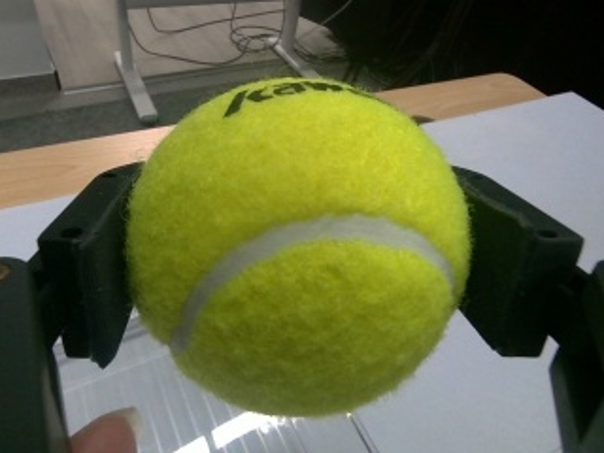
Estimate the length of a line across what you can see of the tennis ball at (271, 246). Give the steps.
Real span ≈ 6.8 cm
Opposite edges: (129, 246), (469, 246)
Span in pixels = 469 - 129 = 340 px
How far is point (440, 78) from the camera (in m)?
1.54
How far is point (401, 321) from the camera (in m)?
0.07
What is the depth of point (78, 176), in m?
0.38
